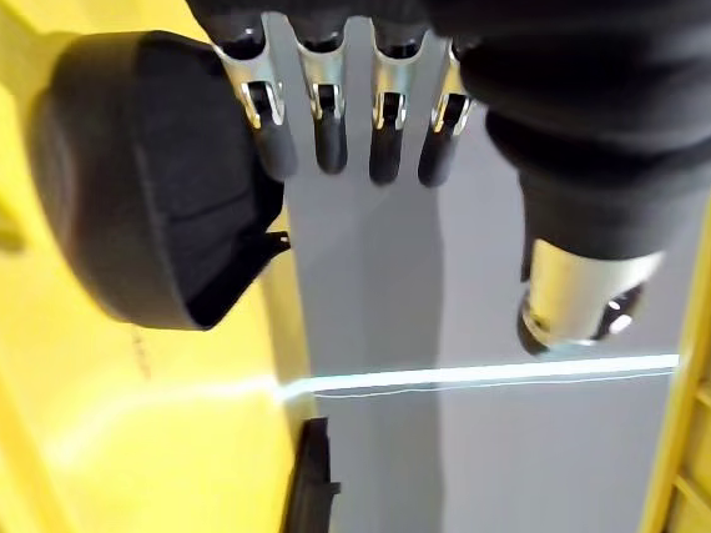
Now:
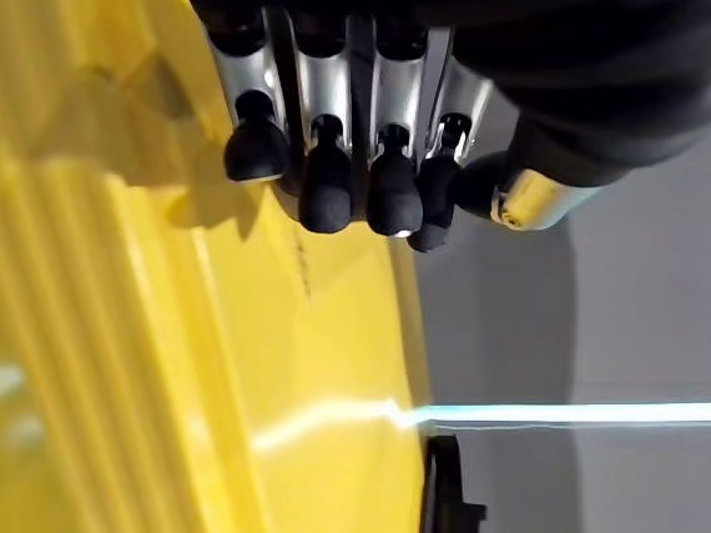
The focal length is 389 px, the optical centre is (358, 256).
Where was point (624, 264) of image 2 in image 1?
[481, 255]
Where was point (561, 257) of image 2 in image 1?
[433, 248]
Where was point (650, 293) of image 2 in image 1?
[499, 280]
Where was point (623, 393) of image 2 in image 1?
[474, 359]
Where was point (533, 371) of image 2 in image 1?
[406, 343]
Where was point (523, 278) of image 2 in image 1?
[401, 265]
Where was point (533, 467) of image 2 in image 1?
[403, 421]
